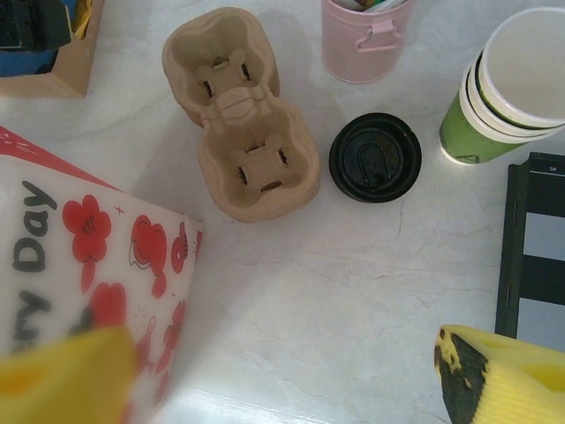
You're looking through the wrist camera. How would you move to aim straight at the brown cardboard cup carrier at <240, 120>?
39 millimetres to the left; 7 millimetres up
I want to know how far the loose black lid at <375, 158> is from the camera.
363 millimetres
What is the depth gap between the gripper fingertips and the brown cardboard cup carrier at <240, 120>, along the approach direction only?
266 millimetres
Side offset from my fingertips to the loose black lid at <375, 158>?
99 millimetres to the right
